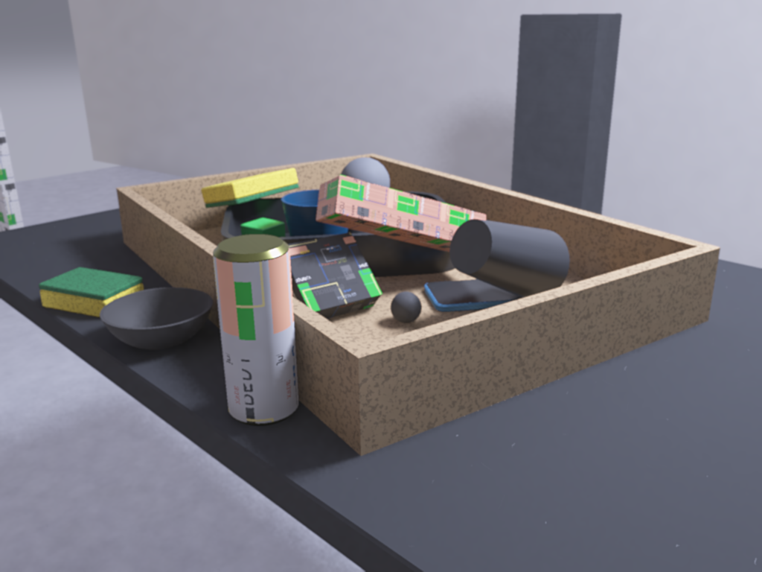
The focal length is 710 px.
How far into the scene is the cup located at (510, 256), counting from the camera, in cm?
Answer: 64.6 centimetres.
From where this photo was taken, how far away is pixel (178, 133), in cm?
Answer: 469.2 centimetres.
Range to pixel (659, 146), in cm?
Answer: 291.2 centimetres.
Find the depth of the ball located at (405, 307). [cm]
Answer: 67.3 centimetres.
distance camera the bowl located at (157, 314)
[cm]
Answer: 69.7 centimetres.
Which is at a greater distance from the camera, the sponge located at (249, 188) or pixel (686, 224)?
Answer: Pixel (686, 224).
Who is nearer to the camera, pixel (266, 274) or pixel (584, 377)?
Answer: Pixel (266, 274).
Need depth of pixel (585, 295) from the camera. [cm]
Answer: 57.5 centimetres.
